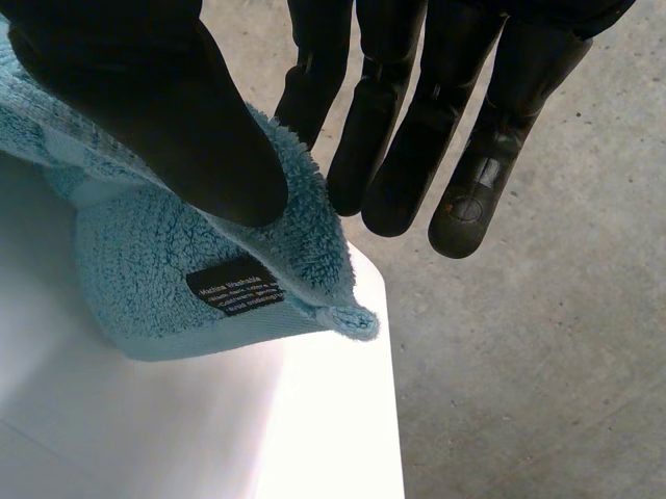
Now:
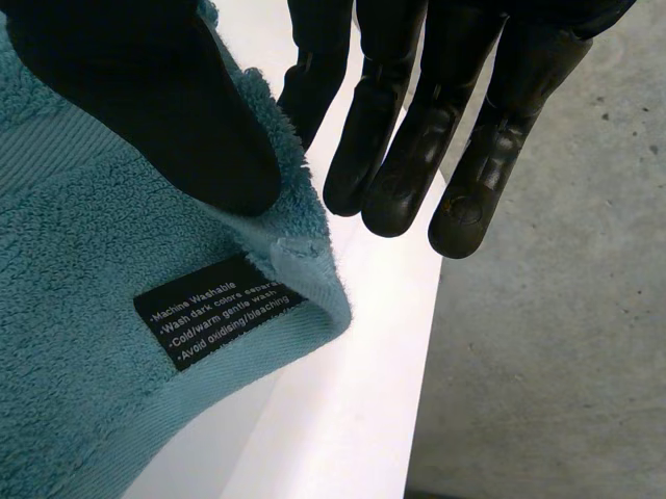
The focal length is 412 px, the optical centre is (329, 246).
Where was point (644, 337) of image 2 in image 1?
[584, 340]
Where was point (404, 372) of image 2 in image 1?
[377, 417]
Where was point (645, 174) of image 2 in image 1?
[517, 212]
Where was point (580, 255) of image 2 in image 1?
[502, 289]
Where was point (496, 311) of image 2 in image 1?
[460, 361]
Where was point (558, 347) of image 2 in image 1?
[524, 376]
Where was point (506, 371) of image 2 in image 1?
[493, 416]
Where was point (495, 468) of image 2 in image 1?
out of view
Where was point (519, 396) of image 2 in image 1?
[515, 436]
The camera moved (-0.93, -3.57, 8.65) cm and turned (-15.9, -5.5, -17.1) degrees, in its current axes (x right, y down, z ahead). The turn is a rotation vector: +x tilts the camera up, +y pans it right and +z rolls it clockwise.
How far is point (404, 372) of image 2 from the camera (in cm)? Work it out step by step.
Same point in image 1: (377, 417)
Lens distortion: small
Without the rotation = (377, 417) rotated by (15.9, 5.5, 17.1) degrees = (379, 308)
Parallax in y = 308 − 372 = -64 px
Pixels from centre = 308 − 246 = 62 px
Depth = (focal length × move down − pixels from centre × move ahead) / parallax = (412 × (-3.57) − 62 × 8.65) / (-64) = (-1470.84 − 536.3) / (-64) = -2007.14 / (-64) = 31.4 cm
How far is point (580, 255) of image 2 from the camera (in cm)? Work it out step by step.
Same point in image 1: (502, 289)
Lens distortion: small
Without the rotation = (502, 289) rotated by (15.9, 5.5, 17.1) degrees = (544, 232)
Parallax in x = 544 − 580 = -36 px
Pixels from centre = 544 − 329 = 215 px
Depth = (focal length × move right − pixels from centre × move ahead) / parallax = (412 × (-0.93) − 215 × 8.65) / (-36) = (-383.16 − 1859.75) / (-36) = -2242.91 / (-36) = 62.3 cm
